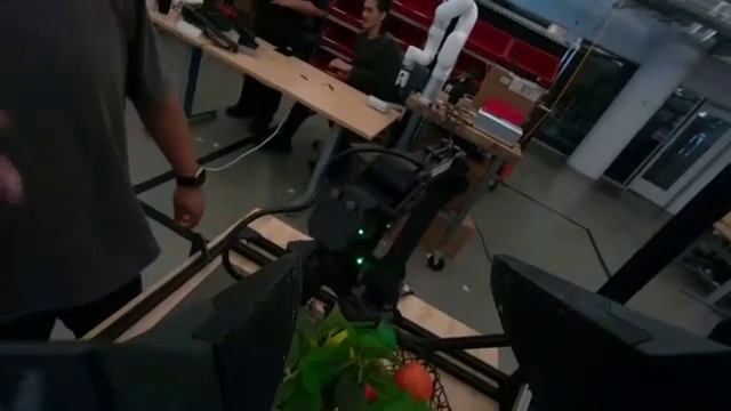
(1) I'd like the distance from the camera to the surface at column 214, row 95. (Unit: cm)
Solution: 366.9 centimetres
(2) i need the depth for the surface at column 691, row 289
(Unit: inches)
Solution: 184.4 inches
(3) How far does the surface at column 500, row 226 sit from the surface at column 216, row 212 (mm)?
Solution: 2869 millimetres
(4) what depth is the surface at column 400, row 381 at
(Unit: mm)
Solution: 656 millimetres
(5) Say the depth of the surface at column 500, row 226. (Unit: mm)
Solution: 3934 millimetres
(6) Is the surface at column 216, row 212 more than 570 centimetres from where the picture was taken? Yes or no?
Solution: no
